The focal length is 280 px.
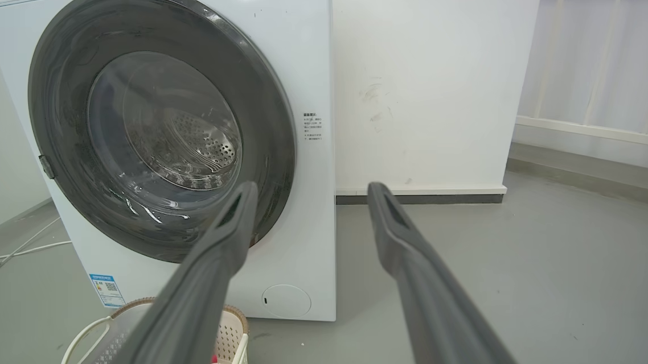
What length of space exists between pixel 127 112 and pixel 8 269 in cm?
93.0

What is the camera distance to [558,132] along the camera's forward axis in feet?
4.753

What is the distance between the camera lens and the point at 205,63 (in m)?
0.407

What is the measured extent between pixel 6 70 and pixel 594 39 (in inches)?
78.49

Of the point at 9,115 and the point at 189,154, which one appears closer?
the point at 189,154

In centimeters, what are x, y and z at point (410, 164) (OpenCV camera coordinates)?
(33.6, -6.9, 111.9)

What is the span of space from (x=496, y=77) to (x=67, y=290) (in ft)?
5.035

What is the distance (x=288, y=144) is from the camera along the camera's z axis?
1.420 feet

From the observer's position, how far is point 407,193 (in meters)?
1.161

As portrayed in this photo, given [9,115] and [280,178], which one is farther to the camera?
[9,115]

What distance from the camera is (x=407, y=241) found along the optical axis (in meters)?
0.084

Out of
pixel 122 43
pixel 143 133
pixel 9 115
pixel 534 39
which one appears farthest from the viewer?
pixel 534 39

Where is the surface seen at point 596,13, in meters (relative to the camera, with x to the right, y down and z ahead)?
(1.187, -0.731, 1.204)

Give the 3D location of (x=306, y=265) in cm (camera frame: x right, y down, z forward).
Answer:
(-3.9, 17.5, 59.5)

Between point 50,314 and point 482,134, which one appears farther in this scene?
point 482,134

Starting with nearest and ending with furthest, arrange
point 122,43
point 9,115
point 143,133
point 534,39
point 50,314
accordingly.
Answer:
point 122,43, point 143,133, point 50,314, point 9,115, point 534,39

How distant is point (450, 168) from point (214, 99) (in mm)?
934

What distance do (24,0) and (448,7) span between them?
3.390 ft

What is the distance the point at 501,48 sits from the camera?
3.029 ft

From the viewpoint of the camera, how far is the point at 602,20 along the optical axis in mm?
1205

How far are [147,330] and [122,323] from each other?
0.674m

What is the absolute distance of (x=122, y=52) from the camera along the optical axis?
1.377 feet

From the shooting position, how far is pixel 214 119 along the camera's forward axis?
0.506 m
